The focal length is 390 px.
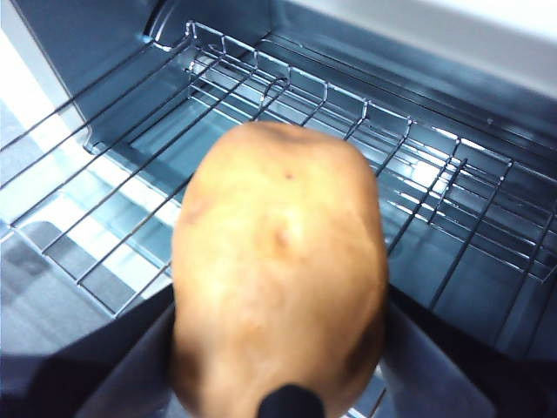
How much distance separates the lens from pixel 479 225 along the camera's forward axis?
0.25m

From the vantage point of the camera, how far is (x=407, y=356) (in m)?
0.10

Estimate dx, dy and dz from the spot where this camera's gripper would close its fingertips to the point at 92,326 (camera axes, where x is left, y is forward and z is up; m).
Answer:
(0.106, 0.084, -0.039)

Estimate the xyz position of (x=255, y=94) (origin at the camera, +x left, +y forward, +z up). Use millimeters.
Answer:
(23, 306, 88)

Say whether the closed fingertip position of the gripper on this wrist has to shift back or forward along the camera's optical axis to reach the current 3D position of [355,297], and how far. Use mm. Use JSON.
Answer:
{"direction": "back", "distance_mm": 47}

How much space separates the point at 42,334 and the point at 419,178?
9.75 inches

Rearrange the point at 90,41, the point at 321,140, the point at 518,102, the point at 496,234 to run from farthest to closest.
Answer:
1. the point at 518,102
2. the point at 496,234
3. the point at 90,41
4. the point at 321,140

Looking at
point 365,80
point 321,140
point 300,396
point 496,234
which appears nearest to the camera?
point 300,396

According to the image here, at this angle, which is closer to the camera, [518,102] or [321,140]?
[321,140]

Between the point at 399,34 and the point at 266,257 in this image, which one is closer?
the point at 266,257

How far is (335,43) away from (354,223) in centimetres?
26.5

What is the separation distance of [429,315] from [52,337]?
0.667 feet

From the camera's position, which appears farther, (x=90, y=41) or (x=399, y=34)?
(x=399, y=34)

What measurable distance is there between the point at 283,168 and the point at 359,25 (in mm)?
246

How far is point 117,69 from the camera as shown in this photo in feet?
0.80

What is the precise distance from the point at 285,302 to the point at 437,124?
254 mm

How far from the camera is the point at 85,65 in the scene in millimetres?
225

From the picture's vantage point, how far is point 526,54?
0.813 feet

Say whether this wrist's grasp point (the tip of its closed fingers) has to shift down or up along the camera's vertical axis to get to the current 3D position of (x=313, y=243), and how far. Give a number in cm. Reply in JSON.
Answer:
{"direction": "up", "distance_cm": 1.8}

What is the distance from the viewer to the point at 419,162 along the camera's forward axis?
27.5cm

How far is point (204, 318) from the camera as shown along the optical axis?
0.08m

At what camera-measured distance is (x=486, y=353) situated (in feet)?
0.28

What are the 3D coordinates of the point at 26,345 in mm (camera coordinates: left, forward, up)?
(140, 212, -75)

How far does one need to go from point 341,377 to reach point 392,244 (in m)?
0.16

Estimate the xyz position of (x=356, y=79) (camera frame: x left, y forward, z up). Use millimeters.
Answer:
(-57, 316, 103)

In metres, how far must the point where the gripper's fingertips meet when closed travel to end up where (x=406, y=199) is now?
0.15

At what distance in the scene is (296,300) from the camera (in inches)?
3.18
